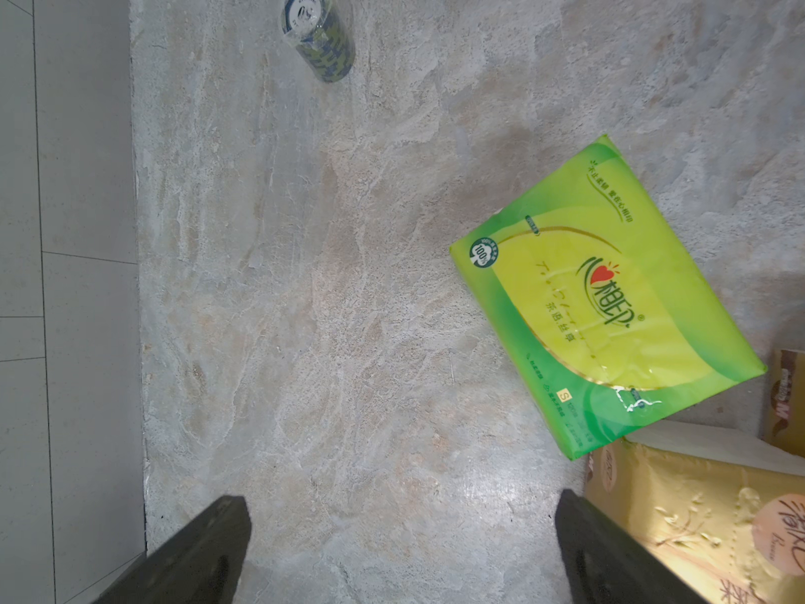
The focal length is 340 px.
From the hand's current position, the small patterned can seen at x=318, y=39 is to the left.
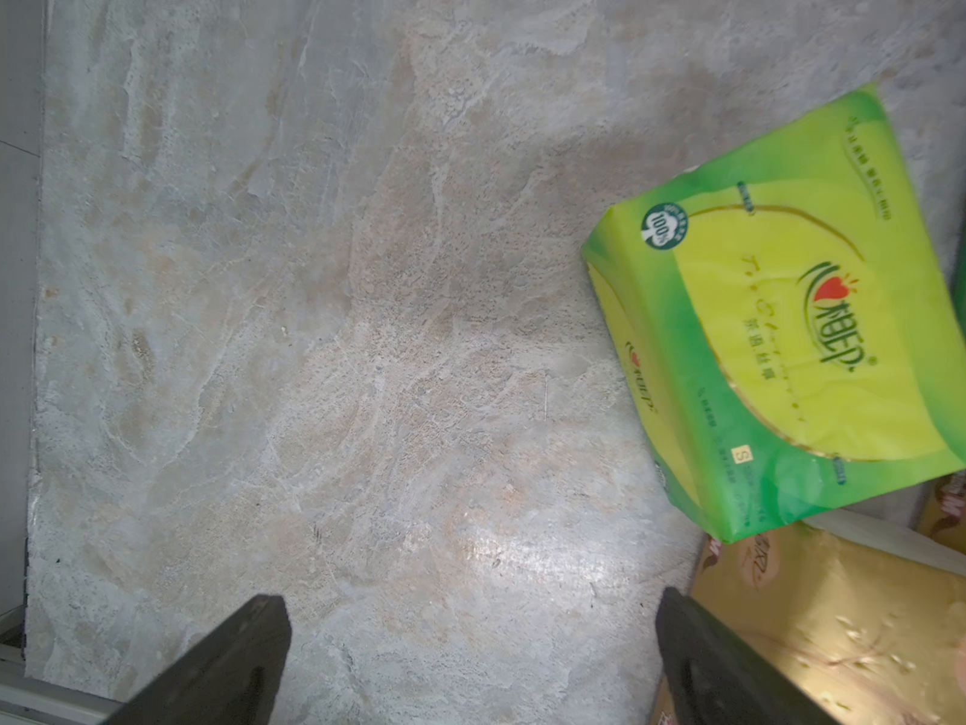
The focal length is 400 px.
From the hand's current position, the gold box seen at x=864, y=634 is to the right.
